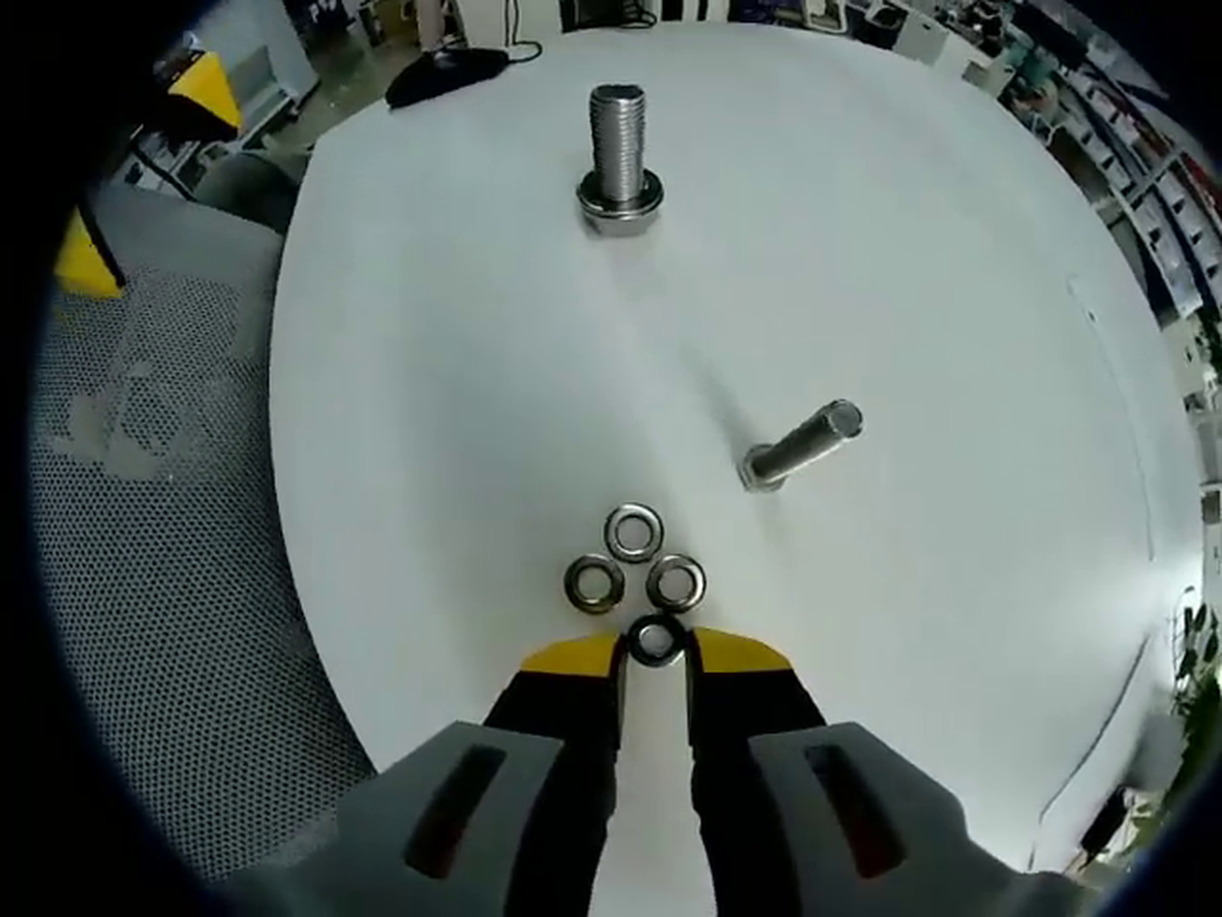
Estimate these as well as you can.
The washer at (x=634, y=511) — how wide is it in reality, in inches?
0.8 inches or so.
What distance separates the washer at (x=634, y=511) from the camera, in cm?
The depth is 13.4 centimeters.
